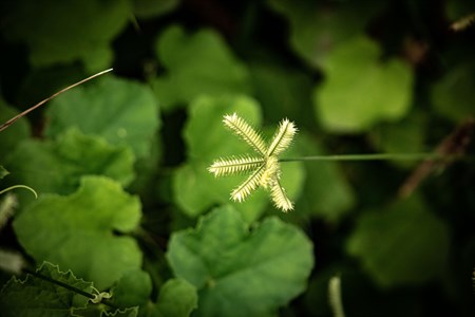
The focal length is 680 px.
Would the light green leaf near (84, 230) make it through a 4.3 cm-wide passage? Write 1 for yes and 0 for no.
0
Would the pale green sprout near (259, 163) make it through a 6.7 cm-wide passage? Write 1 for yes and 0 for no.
1
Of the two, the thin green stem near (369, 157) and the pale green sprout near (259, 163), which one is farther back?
thin green stem
